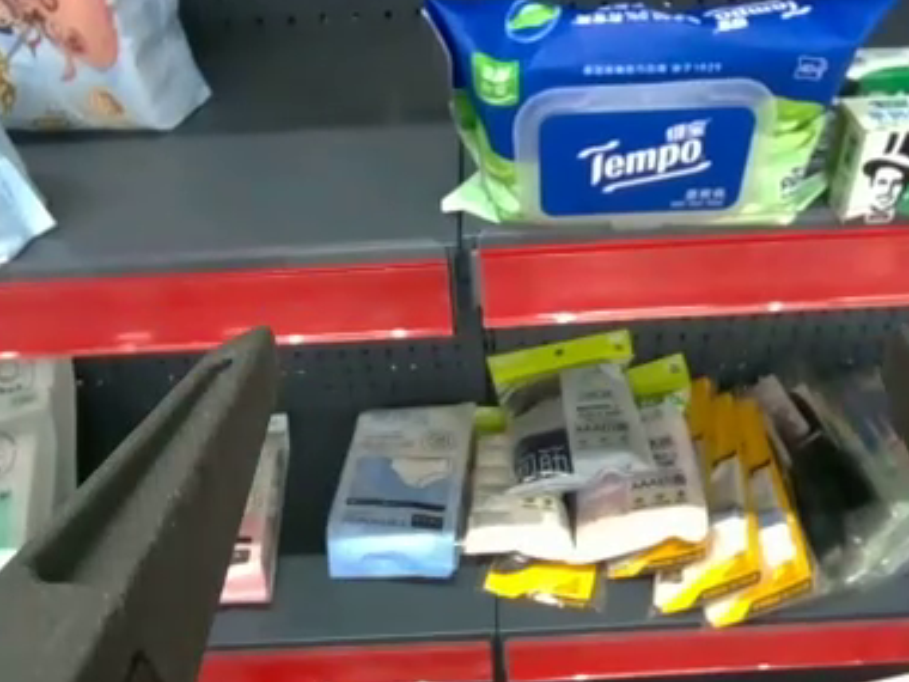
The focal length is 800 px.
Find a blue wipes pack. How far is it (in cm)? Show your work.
Location: (651, 99)
Endpoints: (660, 10), (664, 223)
Size in the image = √((664 − 660)² + (223 − 10)²) = 213 px
Real size ≈ 9.6 cm
Depth = focal length × real size / size in the image = 800 × 9.6 / 213 = 36.1 cm
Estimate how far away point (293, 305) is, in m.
0.407
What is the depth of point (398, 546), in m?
0.716
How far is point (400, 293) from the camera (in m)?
0.406
